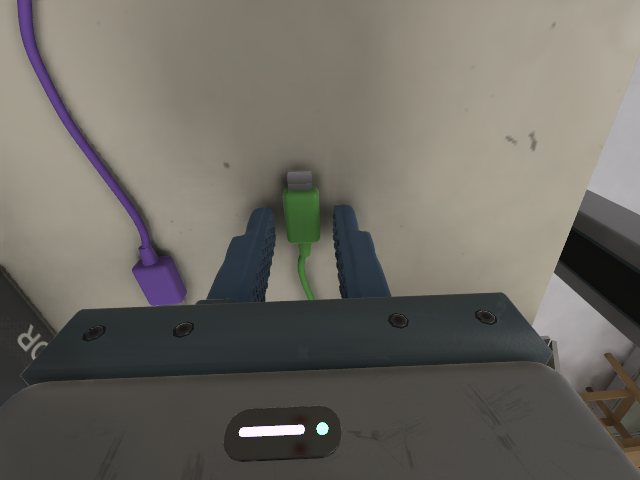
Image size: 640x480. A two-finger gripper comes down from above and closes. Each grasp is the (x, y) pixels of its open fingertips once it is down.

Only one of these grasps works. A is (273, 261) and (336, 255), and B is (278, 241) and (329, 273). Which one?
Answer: A

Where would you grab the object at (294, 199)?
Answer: [[261, 247], [355, 225]]

